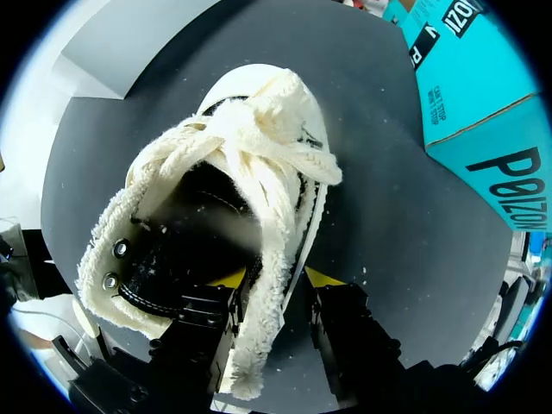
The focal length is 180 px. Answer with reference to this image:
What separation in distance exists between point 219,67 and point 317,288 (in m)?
0.214

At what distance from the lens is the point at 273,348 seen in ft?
0.429

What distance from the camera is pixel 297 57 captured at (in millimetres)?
143

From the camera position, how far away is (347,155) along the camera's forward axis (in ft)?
0.448

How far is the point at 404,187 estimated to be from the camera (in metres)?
0.133

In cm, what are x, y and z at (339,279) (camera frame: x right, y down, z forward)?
(5.1, 6.1, 13.2)

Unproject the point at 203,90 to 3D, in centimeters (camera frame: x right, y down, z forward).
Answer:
(-7.2, -11.2, 14.5)

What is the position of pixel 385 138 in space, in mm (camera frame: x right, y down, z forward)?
(98, -60, 136)

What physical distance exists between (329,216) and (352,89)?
4.89 inches

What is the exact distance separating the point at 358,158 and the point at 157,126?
0.635 feet

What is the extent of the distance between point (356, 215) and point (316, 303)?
3.15 inches

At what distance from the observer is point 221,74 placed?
14.5 centimetres

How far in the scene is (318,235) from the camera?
13.4 centimetres

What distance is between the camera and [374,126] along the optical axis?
13.7 centimetres

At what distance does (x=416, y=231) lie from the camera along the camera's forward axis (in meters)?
0.131

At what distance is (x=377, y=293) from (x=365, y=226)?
64 mm

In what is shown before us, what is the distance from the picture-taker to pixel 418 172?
13.3cm

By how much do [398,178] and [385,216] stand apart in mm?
37
